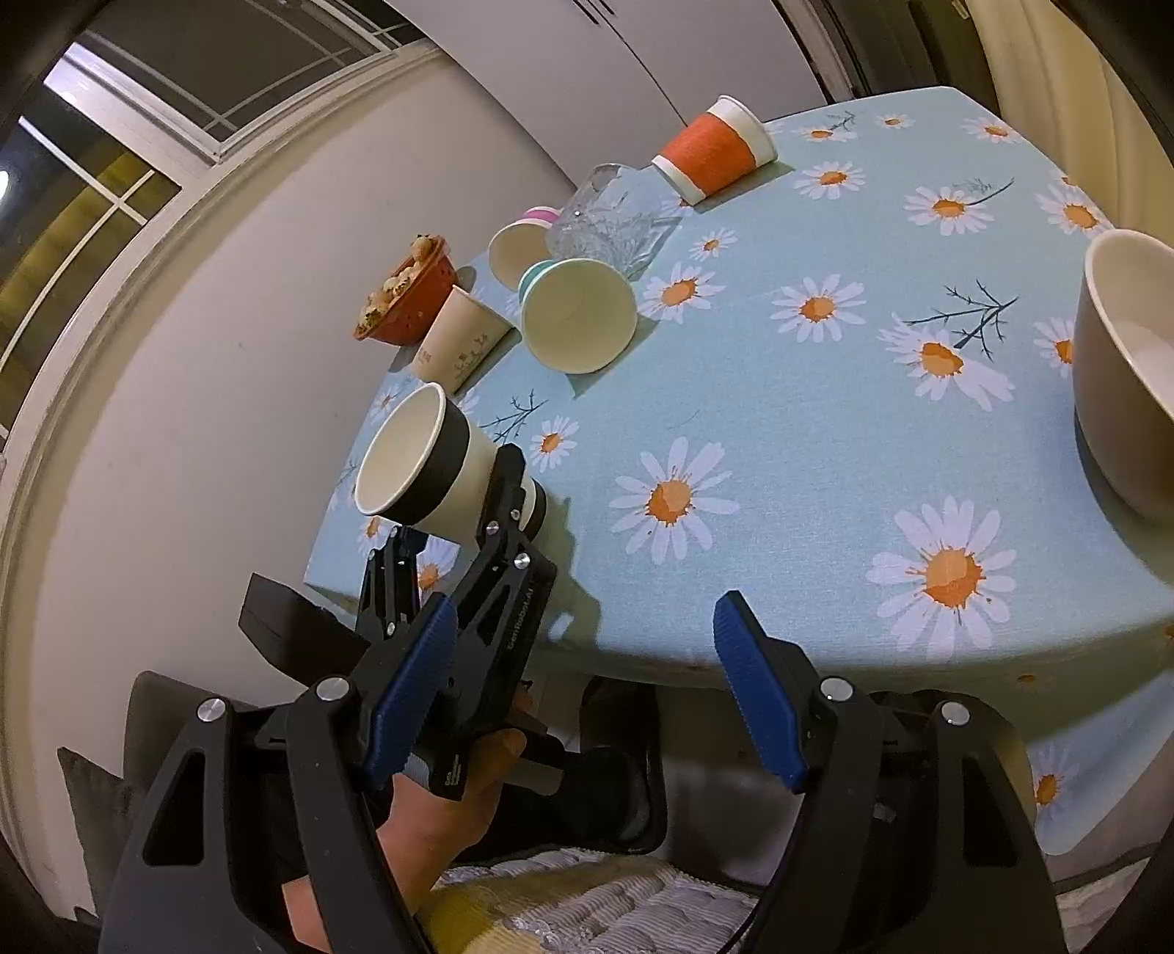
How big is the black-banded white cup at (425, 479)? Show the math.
Actual span ≈ 6.4 cm
Endpoints: (411, 526), (450, 400)
Apparent span = √((450 − 411)² + (526 − 400)²) = 132 px
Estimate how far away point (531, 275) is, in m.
0.304
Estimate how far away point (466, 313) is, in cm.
35.9
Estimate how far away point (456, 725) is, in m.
0.164
